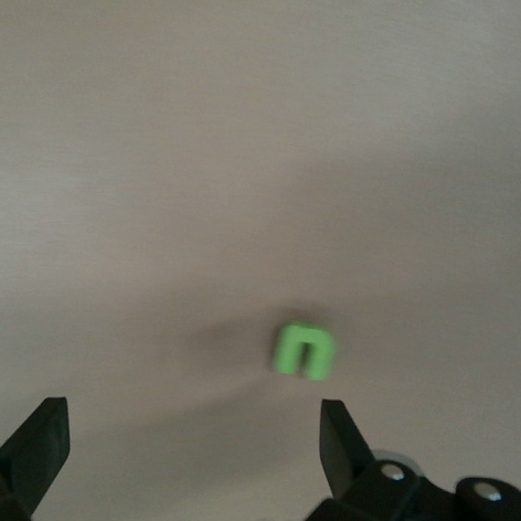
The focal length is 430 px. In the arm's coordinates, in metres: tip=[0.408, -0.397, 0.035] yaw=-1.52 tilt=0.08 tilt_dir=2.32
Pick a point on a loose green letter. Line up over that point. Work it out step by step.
Loose green letter: at (307, 336)
Going straight down, the gripper lands at: (205, 377)
Offset right in the image ≈ 0.048 m
Offset up in the image ≈ 0.024 m
Image right, in the arm's axes = (cos(yaw), sin(yaw)) = (cos(-1.52), sin(-1.52)) = (0.051, -0.999)
Image up, in the arm's axes = (-sin(yaw), cos(yaw)) = (0.999, 0.051)
Move = offset right · image right + offset up · image up = 0.048 · (0.051, -0.999) + 0.024 · (0.999, 0.051) = (0.026, -0.047) m
Goal = tip + move = (0.408, -0.397) + (0.026, -0.047) = (0.434, -0.444) m
Length of the move = √(0.026² + (-0.047)²) = 0.054 m
Lined up before moving (within 0.02 m)? 0.054 ≥ 0.02, so no
